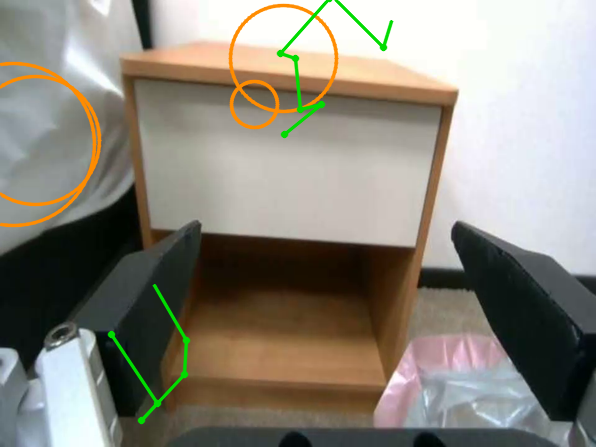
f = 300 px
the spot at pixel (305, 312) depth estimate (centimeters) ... 61
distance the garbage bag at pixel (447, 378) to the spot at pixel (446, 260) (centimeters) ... 64
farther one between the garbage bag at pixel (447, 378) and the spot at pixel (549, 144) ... spot at pixel (549, 144)
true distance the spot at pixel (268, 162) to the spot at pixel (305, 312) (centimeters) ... 32
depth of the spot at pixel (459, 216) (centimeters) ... 75
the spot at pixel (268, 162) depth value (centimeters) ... 37
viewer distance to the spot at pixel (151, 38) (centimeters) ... 61
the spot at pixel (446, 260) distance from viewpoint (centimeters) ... 80
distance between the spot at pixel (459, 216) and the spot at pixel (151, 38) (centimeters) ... 76
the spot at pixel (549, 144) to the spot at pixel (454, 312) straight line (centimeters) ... 37
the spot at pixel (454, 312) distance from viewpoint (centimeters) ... 77
